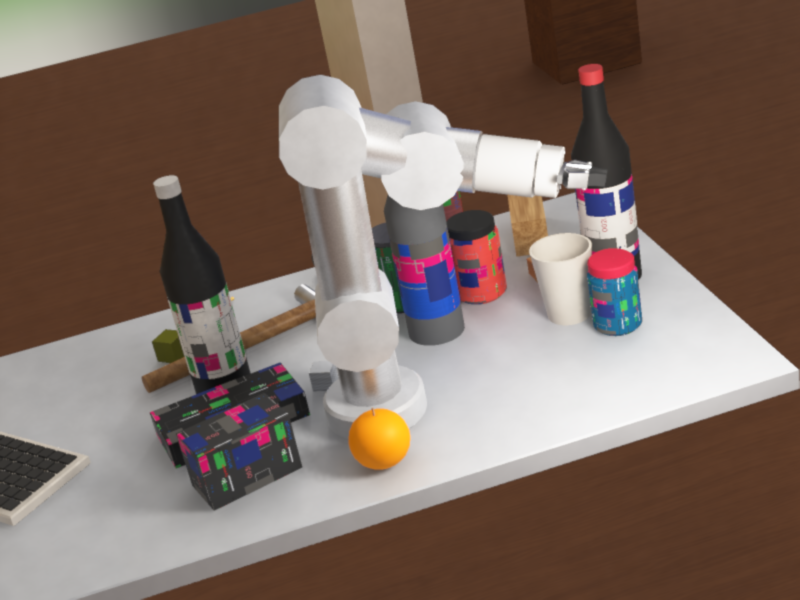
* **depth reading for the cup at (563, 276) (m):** 1.7
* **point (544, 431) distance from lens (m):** 1.5
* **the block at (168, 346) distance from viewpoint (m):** 1.8
